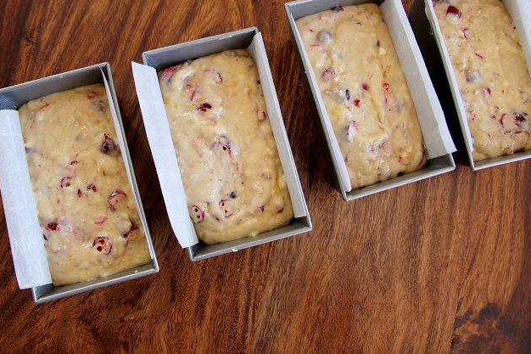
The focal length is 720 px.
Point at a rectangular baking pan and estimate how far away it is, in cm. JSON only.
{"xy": [56, 87], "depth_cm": 51.6}
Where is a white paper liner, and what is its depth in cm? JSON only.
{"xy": [23, 193], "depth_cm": 49.5}
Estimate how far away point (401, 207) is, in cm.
56.6
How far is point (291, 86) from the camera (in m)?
0.570
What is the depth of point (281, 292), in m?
0.562
